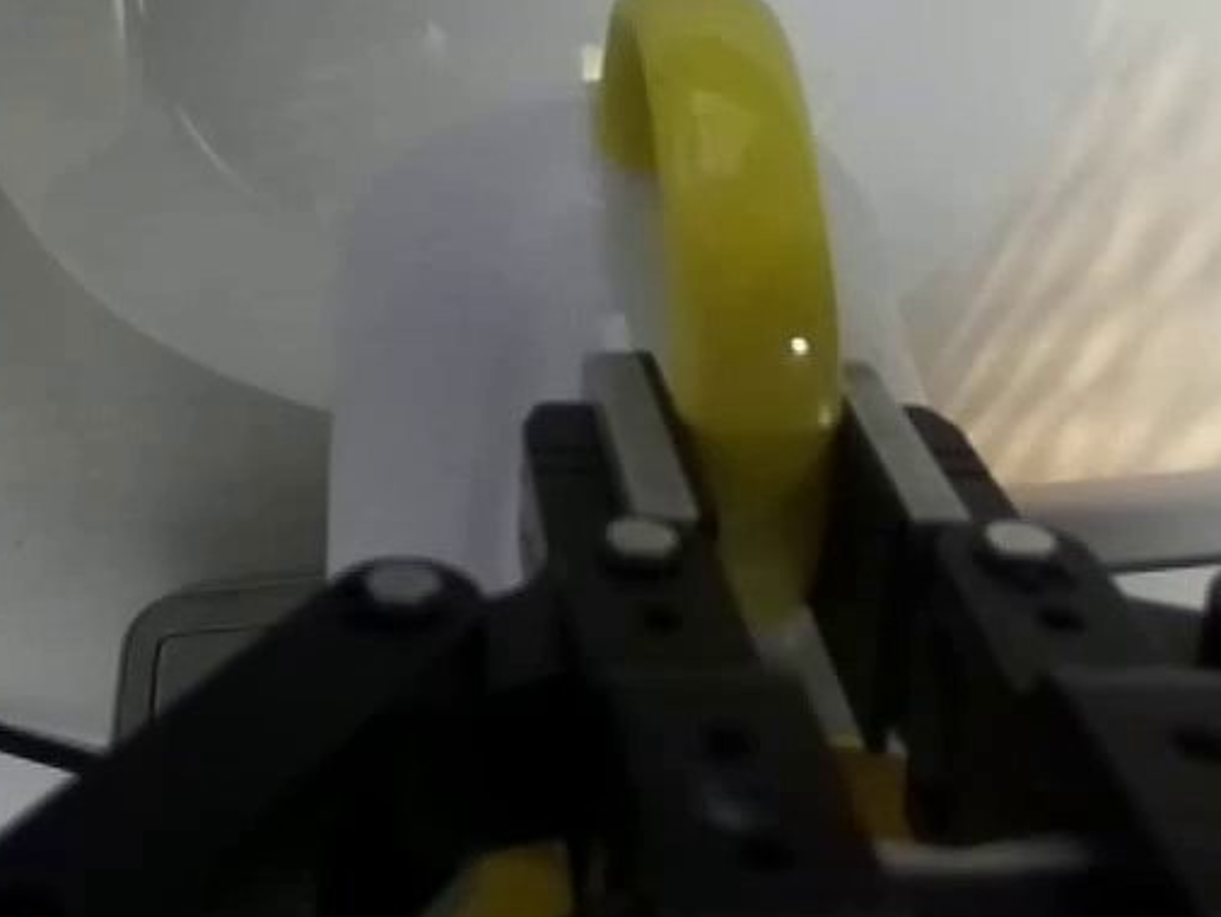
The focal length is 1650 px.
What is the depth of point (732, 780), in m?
0.093
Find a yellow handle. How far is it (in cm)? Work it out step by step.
Location: (693, 104)
Edge pixels: (667, 315), (832, 269)
Size in the image = sqrt((832 - 667)^2 + (315 - 269)^2) = 171 px
Real size ≈ 1.6 cm
Distance = focal length * real size / size in the image = 1650 * 1.6 / 171 = 15.4 cm
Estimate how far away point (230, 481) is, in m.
0.382
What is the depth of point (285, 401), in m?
0.363
